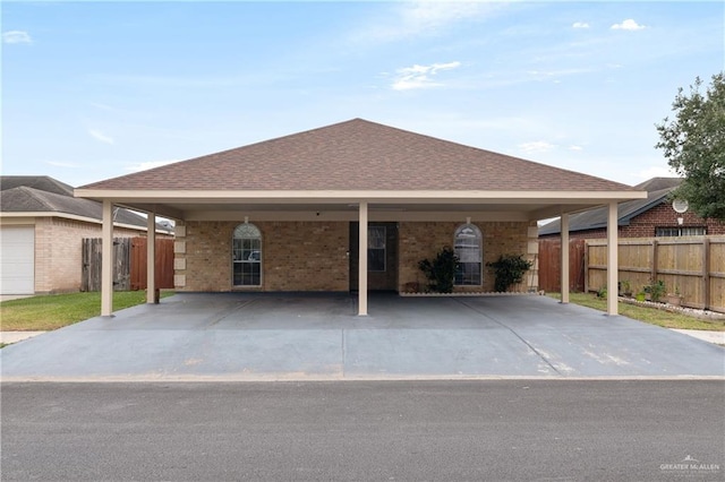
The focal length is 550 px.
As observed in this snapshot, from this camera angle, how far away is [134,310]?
46.1ft

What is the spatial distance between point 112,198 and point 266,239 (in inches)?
246

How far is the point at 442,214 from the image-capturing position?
17.6 meters

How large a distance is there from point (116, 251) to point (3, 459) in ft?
59.4

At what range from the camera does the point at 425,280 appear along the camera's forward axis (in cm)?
1795

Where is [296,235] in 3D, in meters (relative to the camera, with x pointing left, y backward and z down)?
(2.16, -17.97, -0.17)

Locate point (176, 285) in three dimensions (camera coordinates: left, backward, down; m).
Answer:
(6.09, -18.02, 1.46)

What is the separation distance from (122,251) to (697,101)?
832 inches

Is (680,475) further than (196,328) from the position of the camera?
No

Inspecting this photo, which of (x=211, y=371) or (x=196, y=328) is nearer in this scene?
(x=211, y=371)

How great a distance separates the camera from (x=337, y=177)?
41.7 feet

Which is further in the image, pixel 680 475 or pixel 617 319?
pixel 617 319

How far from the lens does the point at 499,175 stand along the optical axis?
1301 centimetres

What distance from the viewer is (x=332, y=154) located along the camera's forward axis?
14312 millimetres

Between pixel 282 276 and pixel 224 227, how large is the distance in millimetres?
2436

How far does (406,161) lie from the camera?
45.8 ft

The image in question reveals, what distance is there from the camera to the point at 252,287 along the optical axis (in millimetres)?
18000

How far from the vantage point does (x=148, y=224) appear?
15719mm

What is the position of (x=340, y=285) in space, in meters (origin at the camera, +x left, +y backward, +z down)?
(0.73, -18.12, 1.47)

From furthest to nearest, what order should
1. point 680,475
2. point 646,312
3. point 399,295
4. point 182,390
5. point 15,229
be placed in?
point 15,229 → point 399,295 → point 646,312 → point 182,390 → point 680,475

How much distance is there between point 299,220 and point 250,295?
9.45 feet

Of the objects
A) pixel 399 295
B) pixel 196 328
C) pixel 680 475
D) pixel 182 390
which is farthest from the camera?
pixel 399 295

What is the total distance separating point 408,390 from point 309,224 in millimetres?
10858
